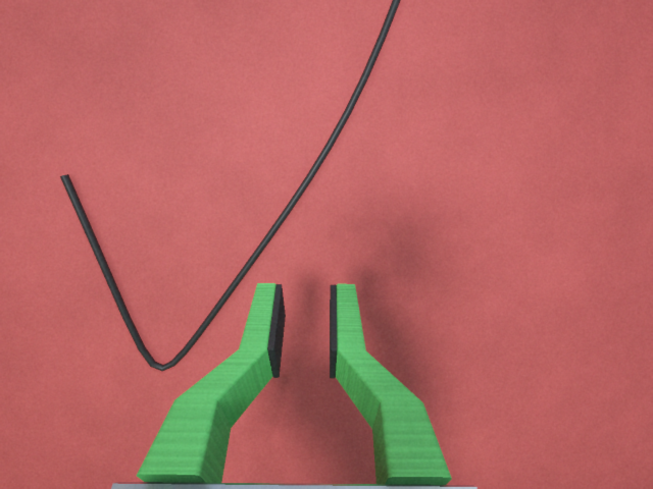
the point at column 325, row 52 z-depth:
16.3cm
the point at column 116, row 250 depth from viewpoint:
17.4cm
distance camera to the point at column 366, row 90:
16.9cm
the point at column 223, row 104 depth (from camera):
16.4cm
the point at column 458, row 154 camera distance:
18.1cm
